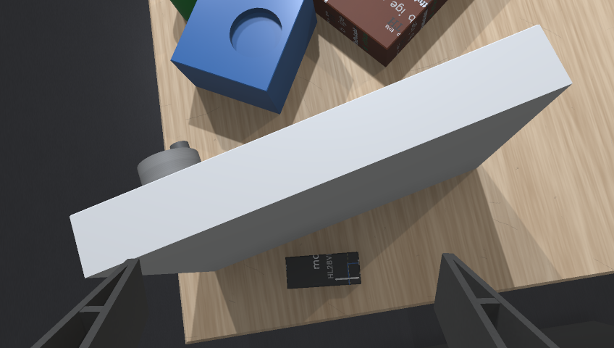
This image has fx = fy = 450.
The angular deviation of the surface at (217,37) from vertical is 90°.
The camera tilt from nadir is 14°.
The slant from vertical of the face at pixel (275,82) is 0°.
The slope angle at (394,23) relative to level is 0°.
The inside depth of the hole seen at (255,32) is 0.6 cm.
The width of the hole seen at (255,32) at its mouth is 3.8 cm.
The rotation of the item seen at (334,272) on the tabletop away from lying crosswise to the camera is 4°.
